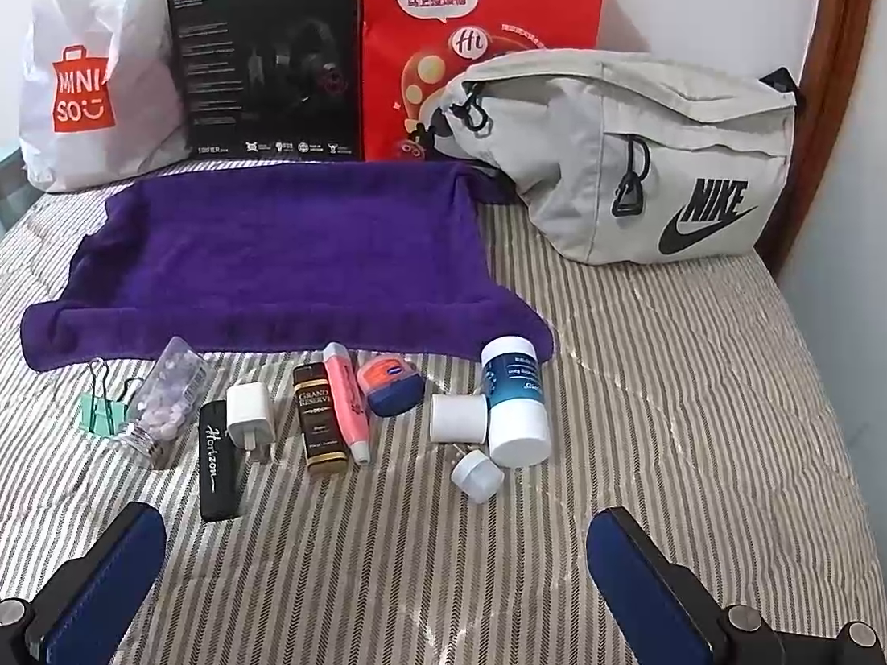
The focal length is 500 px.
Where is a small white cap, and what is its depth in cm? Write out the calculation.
Position in the image: (458, 419)
Edges: (429, 419), (487, 420)
Apparent span = sqrt((487 - 429)^2 + (420 - 419)^2) = 58 px
True span ≈ 3.4 cm
Distance from the camera = focal length * true span / apparent span = 500 * 3.4 / 58 = 29.3 cm
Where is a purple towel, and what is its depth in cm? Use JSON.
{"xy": [293, 254], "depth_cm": 40.8}
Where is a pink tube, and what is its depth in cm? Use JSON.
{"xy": [347, 400], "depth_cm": 30.0}
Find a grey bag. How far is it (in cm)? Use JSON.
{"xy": [633, 157], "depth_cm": 32.4}
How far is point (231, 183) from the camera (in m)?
0.45
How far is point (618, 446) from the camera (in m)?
0.29
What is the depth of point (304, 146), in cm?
51.8
